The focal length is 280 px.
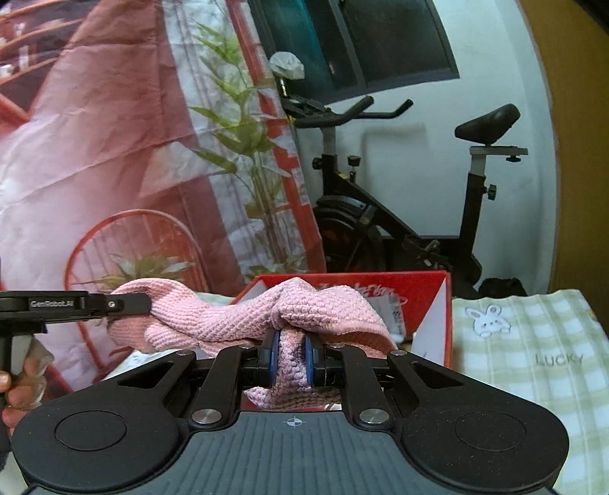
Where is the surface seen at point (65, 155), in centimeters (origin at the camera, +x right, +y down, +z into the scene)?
(-55.0, -26.9, 48.6)

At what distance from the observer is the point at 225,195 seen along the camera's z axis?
85.0cm

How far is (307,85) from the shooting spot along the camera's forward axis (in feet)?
4.648

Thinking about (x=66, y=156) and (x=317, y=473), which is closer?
(x=317, y=473)

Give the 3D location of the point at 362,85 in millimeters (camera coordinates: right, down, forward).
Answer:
(352, -908, 1189)

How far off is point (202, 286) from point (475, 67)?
4.262 ft

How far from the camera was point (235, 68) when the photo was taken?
31.36 inches

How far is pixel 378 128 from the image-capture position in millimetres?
1153

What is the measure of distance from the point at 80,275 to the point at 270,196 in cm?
66.6

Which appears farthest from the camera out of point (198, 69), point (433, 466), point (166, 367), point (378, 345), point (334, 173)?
point (334, 173)

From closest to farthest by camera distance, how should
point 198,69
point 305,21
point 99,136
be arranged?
1. point 99,136
2. point 198,69
3. point 305,21

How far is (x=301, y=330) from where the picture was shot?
133 mm

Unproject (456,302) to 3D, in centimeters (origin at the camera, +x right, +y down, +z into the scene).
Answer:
(30.8, 6.9, 47.0)

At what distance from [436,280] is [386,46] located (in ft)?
4.208

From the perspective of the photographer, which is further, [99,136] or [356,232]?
[356,232]

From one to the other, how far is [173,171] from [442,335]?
74.5 cm

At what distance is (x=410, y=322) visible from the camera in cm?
38.9

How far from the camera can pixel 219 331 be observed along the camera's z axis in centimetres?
16.0

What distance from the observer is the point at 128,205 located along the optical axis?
24.97 inches

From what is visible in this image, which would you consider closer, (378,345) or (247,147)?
(378,345)

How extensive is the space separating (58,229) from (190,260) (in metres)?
0.396

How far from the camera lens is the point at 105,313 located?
17.9 cm

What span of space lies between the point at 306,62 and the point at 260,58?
688 mm
